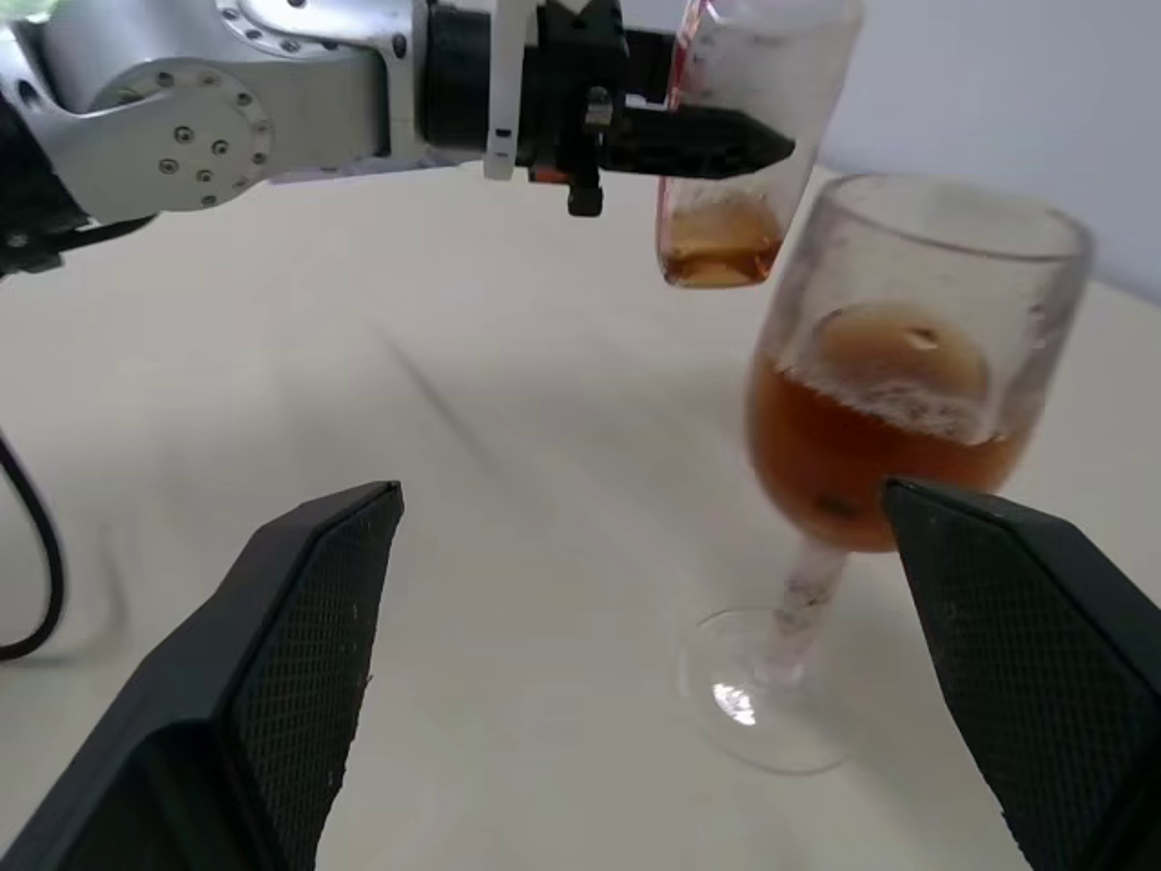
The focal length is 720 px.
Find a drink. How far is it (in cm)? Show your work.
Location: (884, 394)
Endpoints: (766, 487), (982, 358)
Size in pixels = √((982 − 766)² + (487 − 358)²) = 252 px
Real size ≈ 6.1 cm
Depth = focal length × real size ÷ size in pixels = 720 × 6.1 ÷ 252 = 17.4 cm
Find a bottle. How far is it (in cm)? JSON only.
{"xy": [764, 58], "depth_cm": 25.5}
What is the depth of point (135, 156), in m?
0.23
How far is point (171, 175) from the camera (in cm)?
24.0
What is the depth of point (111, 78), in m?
0.22
